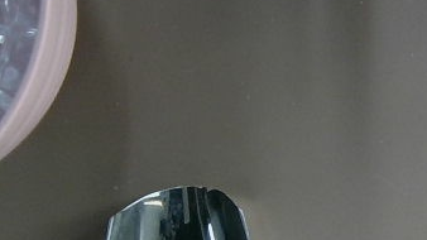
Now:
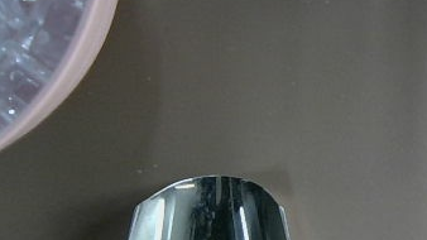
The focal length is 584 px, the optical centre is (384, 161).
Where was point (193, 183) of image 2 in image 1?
[161, 197]
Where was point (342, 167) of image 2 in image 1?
[299, 170]
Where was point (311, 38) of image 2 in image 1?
[260, 55]
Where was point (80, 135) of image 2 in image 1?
[60, 160]
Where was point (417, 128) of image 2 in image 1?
[365, 128]
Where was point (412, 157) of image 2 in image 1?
[363, 155]
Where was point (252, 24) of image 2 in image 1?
[206, 47]
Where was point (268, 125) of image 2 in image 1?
[228, 137]
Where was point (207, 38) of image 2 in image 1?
[167, 63]
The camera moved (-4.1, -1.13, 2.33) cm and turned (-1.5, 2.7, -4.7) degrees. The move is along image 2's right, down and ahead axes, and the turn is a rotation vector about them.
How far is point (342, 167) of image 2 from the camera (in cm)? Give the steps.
Same point in image 1: (299, 170)
Lens distortion: small
Corrected for the turn = (299, 170) rotated by (1.5, -2.7, 4.7) degrees = (271, 147)
Disparity in x = 271 − 342 = -71 px
Pixels from centre = 271 − 384 = -113 px
Depth = (focal length × move right − pixels from centre × move ahead) / disparity = (584 × (-4.1) − (-113) × 2.33) / (-71) = (-2394.4 − (-263.29)) / (-71) = -2131.11 / (-71) = 30.0 cm
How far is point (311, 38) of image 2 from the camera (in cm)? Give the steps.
Same point in image 1: (260, 55)
Lens distortion: small
Corrected for the turn = (260, 55) rotated by (1.5, -2.7, 4.7) degrees = (240, 27)
Disparity in x = 240 − 311 = -71 px
Pixels from centre = 240 − 384 = -144 px
Depth = (focal length × move right − pixels from centre × move ahead) / disparity = (584 × (-4.1) − (-144) × 2.33) / (-71) = (-2394.4 − (-335.52)) / (-71) = -2058.88 / (-71) = 29.0 cm
